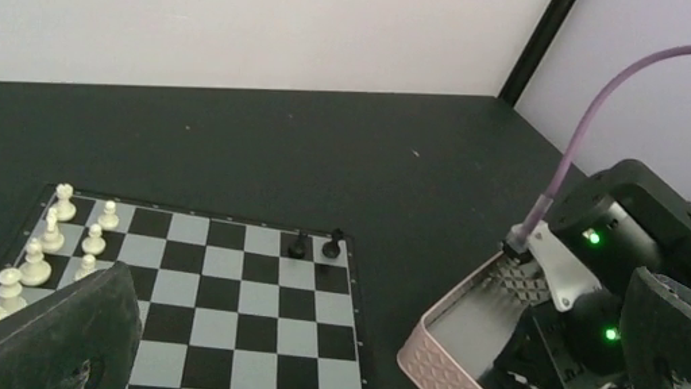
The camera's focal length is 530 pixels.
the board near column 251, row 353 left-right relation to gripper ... left
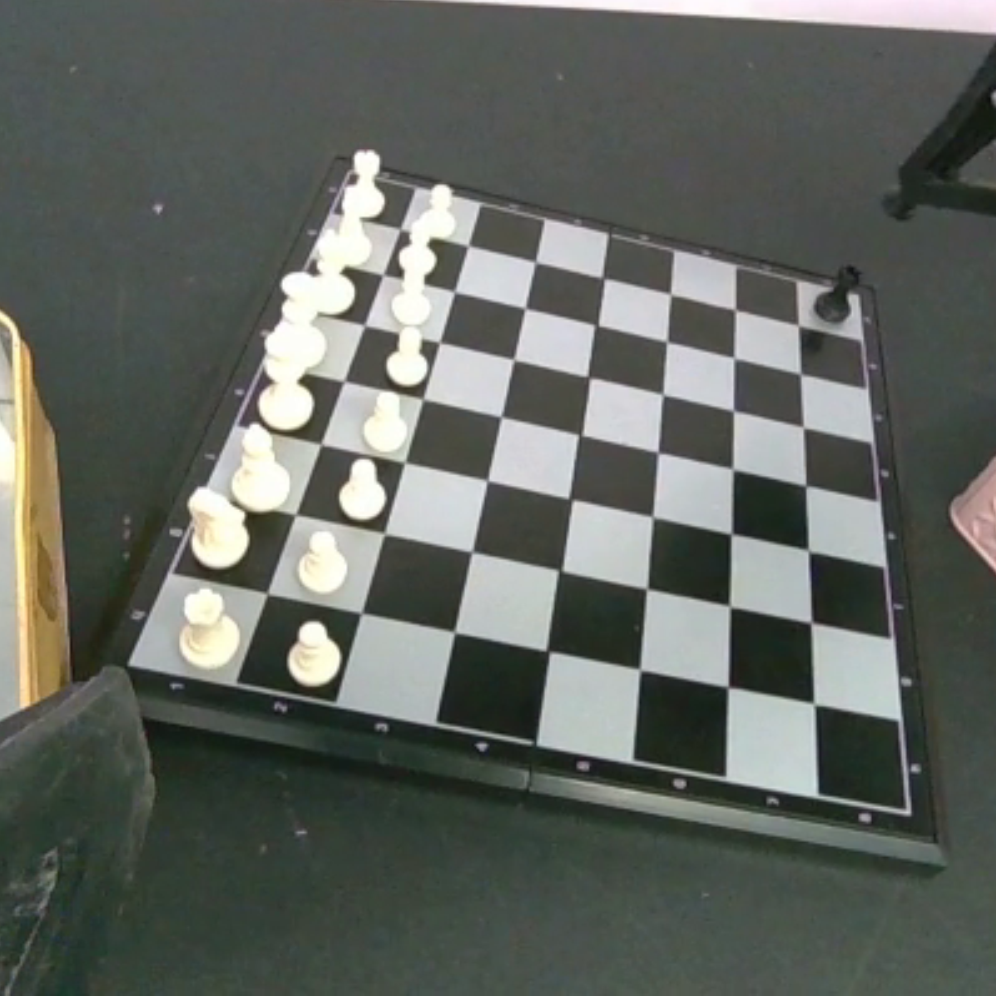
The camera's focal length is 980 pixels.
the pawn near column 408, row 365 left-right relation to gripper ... left
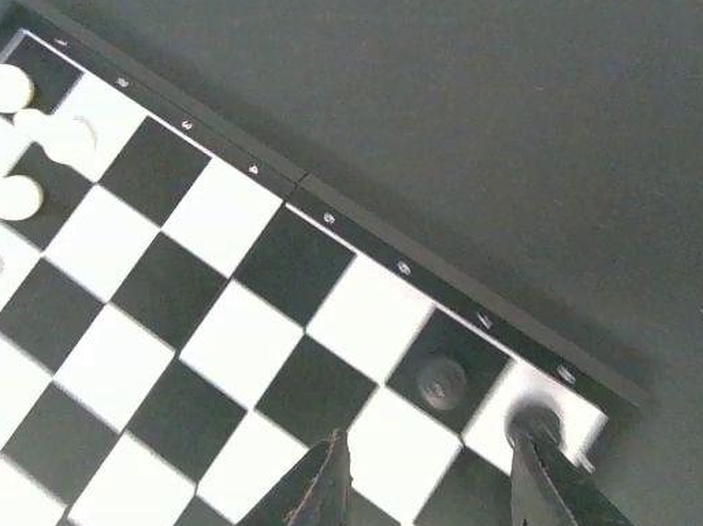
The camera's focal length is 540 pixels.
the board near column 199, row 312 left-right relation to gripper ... left
